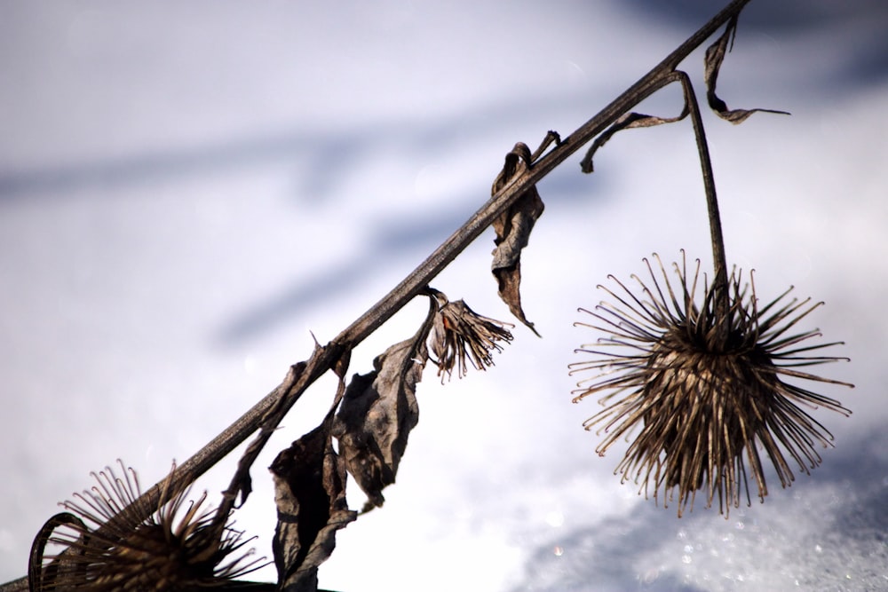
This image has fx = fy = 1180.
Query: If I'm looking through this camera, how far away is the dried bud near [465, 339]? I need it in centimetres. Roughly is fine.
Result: 14 cm
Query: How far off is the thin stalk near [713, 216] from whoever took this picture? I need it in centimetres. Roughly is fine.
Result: 13 cm
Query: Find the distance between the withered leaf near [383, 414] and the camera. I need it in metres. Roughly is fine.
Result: 0.14 m
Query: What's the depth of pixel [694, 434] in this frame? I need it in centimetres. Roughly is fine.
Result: 13 cm
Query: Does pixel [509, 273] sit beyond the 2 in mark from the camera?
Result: Yes
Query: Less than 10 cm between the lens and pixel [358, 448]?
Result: No
